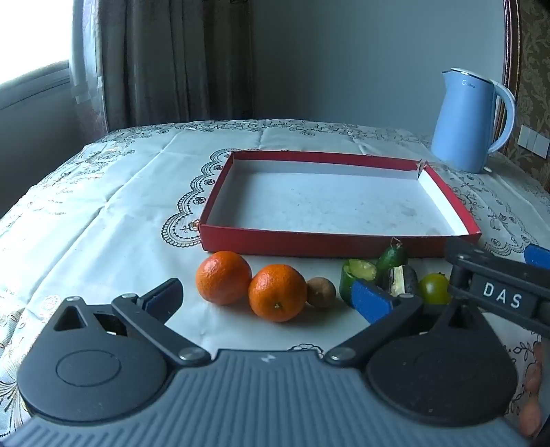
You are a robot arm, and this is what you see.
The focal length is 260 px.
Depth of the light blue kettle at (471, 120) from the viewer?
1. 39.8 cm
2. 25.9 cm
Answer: 1
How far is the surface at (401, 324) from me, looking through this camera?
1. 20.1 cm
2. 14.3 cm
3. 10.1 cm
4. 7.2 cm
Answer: 4
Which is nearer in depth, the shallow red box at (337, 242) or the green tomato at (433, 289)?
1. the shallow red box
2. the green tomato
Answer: 2
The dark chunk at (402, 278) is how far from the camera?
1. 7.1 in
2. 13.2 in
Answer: 1
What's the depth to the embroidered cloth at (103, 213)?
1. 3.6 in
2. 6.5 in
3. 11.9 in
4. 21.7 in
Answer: 3
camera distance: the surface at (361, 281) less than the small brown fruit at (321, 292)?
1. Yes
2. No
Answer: 1
